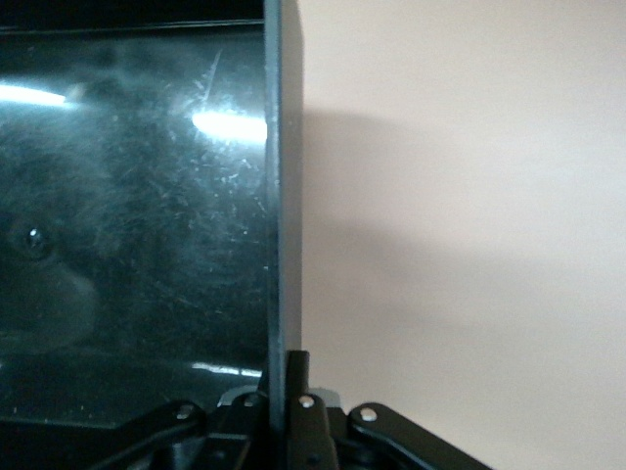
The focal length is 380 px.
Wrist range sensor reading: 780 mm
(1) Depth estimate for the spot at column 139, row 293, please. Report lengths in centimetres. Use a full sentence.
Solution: The picture puts the spot at column 139, row 293 at a depth of 20.5 centimeters.
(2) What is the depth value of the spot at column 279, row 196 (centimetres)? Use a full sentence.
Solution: From the look of it, the spot at column 279, row 196 is 10.4 centimeters from the camera.
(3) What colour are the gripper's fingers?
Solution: The gripper's fingers are black.
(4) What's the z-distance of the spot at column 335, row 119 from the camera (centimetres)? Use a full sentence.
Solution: In camera coordinates, the spot at column 335, row 119 has a depth of 31.2 centimeters.
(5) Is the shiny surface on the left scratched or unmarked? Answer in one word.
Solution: Scratched
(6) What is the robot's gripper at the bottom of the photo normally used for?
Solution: Gripping and holding objects
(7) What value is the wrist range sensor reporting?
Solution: 780 mm
